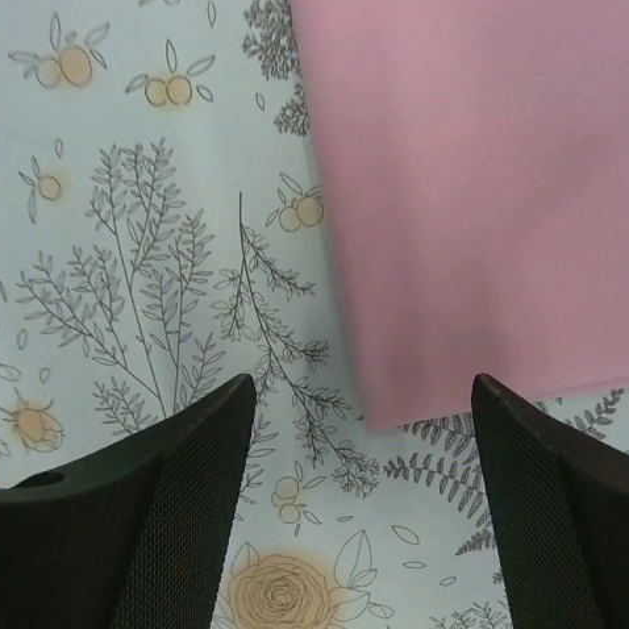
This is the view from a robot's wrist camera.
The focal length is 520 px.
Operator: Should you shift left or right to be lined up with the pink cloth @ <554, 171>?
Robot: Right
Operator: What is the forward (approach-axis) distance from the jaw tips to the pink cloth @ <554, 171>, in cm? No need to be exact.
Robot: Roughly 7 cm
